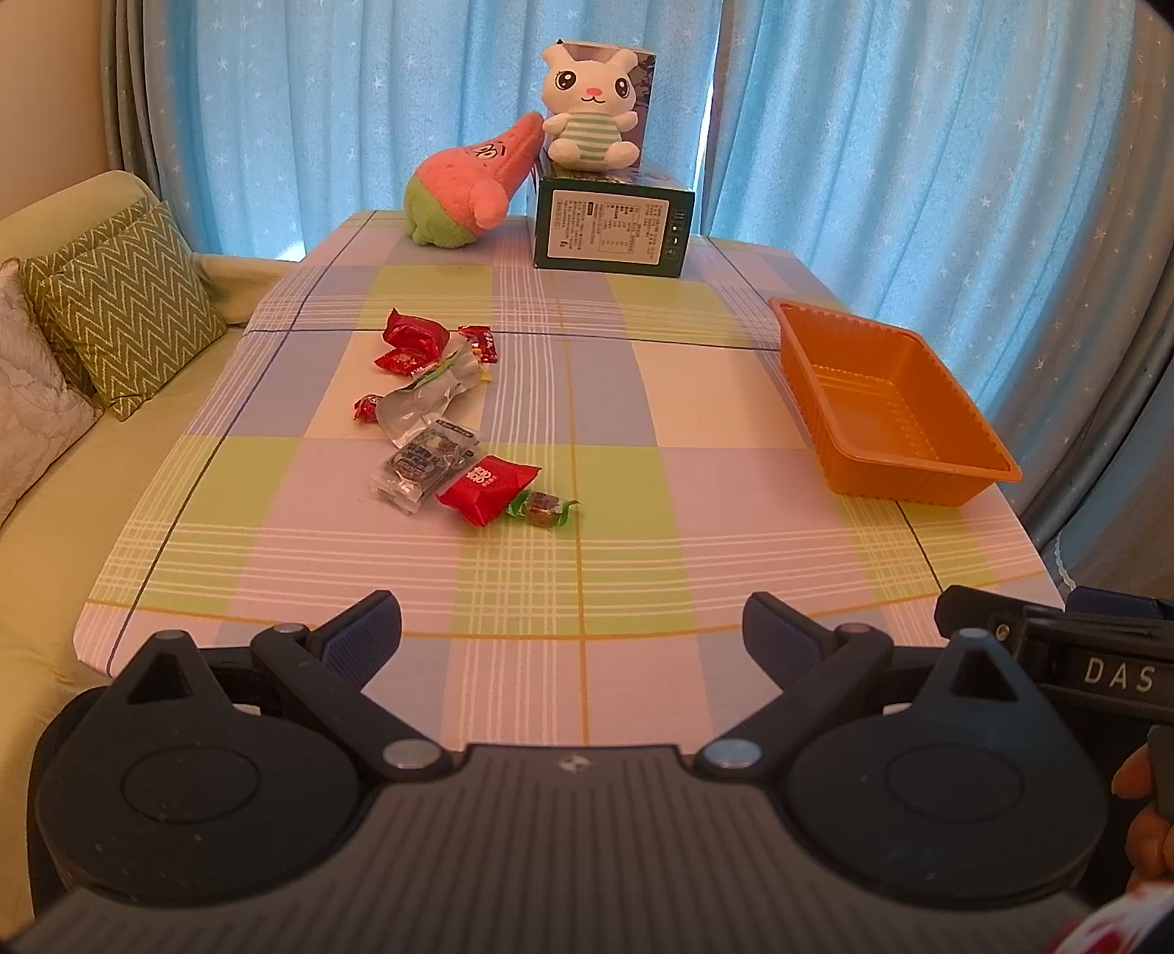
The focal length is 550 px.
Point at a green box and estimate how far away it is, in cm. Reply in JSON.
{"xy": [613, 232], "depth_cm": 67.5}
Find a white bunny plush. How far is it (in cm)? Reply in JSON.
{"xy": [591, 103], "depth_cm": 59.0}
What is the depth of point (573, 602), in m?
0.34
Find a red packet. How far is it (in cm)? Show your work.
Pixel: (489, 481)
Opposite edges: (473, 466), (507, 506)
Span in pixels = sqrt((507 - 473)^2 + (506 - 466)^2) = 52 px
Physical span ≈ 3.6 cm
Depth = focal length * physical span / span in pixels = 550 * 3.6 / 52 = 38.1 cm
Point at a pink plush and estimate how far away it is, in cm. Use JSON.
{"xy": [470, 188], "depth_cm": 66.8}
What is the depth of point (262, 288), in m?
1.08
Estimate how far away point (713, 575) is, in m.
0.36
